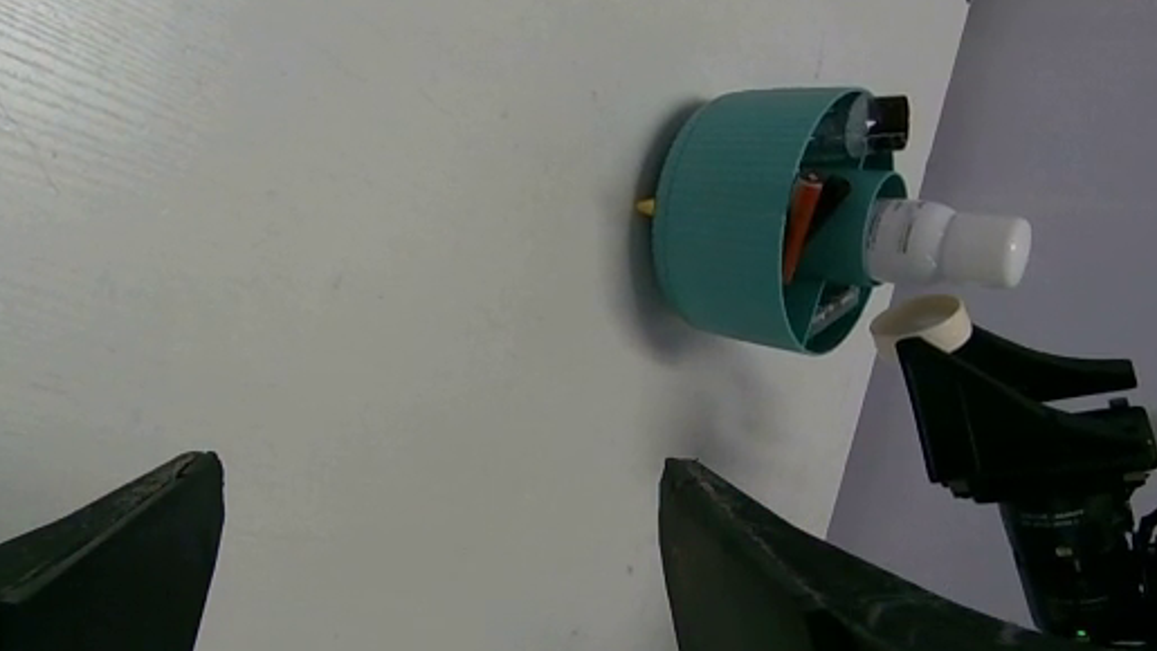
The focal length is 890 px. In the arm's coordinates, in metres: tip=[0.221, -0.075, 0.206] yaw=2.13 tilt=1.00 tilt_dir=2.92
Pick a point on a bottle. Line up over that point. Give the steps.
Bottle: pixel (917, 241)
Where the gripper would land: (3, 327)
Error right in the image: about 0.381 m
Error up in the image: about 0.009 m
Image right, in the arm's axes = (cos(yaw), sin(yaw)) = (cos(2.13), sin(2.13)) = (-0.531, 0.848)
Image up, in the arm's axes = (-sin(yaw), cos(yaw)) = (-0.848, -0.531)
Move = error right * image right + error up * image up = 0.381 * (-0.531, 0.848) + 0.009 * (-0.848, -0.531) = (-0.210, 0.318) m
Goal = tip + move = (0.221, -0.075) + (-0.210, 0.318) = (0.011, 0.243) m
Length of the move = sqrt((-0.210)^2 + 0.318^2) = 0.381 m
Lined up before the move (within 0.02 m)? 0.381 >= 0.02, so no
